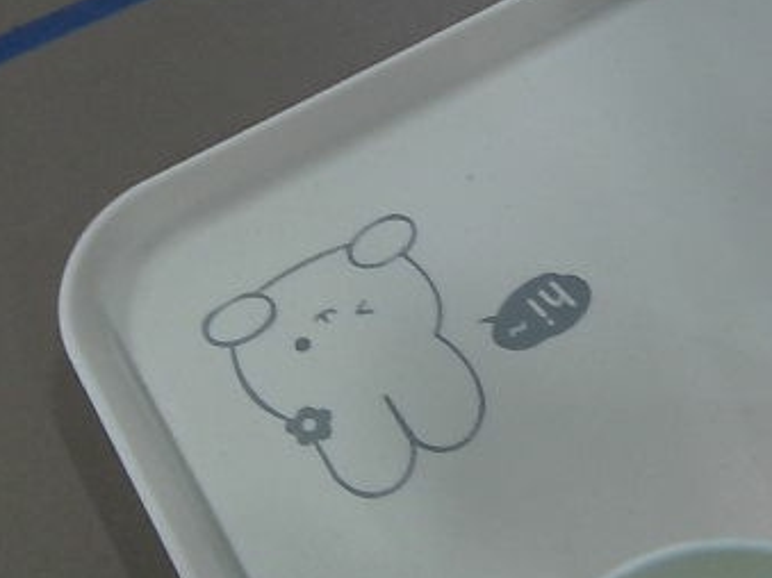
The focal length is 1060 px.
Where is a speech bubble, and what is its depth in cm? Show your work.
Pixel: (547, 303)
Endpoints: (493, 333), (589, 285)
Size in the image = sqrt((589 - 493)^2 + (333 - 285)^2) = 107 px
Actual size: about 2.8 cm
Depth = focal length * actual size / size in the image = 1060 * 2.8 / 107 = 27.7 cm
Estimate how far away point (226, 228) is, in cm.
27.5
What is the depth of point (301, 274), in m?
0.27
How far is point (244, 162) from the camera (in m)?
0.28
